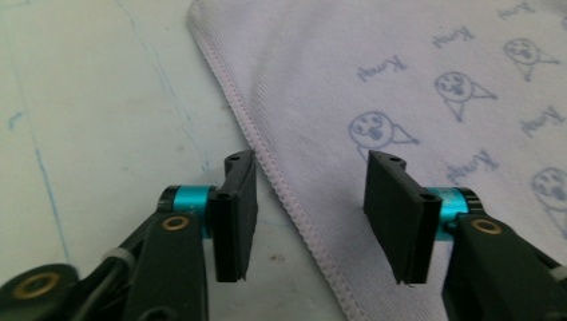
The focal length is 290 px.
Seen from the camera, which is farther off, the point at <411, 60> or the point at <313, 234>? The point at <411, 60> is deeper.
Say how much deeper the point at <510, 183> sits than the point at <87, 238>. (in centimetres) The point at <510, 183> is 2.5cm farther back.
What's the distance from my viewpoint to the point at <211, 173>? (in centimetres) The point at <211, 173> sits about 11.3cm away.
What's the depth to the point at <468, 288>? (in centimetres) 6.5cm or so.
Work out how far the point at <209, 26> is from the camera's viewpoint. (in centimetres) 14.7cm from the camera.
